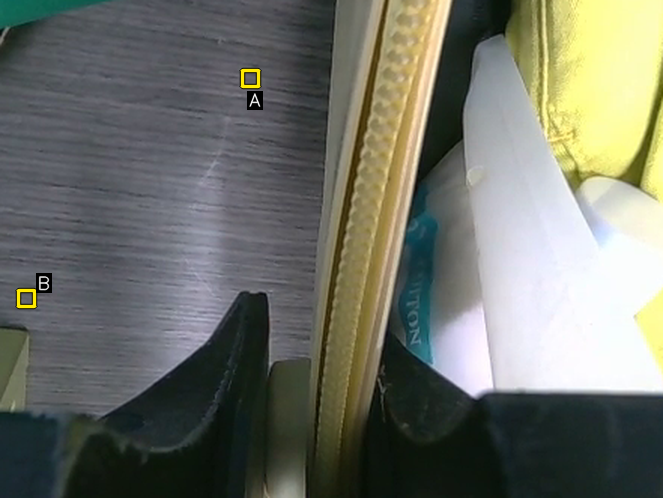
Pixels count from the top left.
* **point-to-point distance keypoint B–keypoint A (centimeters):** 10.4
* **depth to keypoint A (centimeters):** 16.9
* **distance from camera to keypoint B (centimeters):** 19.2
